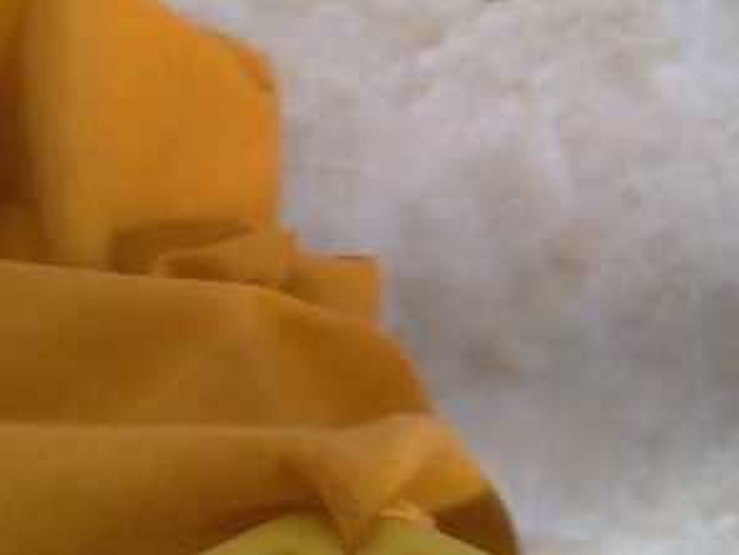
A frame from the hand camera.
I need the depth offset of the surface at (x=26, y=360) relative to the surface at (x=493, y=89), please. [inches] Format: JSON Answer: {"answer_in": -10.1}
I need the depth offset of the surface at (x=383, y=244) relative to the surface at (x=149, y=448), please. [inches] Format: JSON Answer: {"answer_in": 10.8}
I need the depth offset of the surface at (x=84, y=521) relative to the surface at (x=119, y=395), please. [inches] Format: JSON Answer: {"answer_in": -3.2}
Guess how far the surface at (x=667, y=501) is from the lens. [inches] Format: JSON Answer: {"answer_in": 16.7}
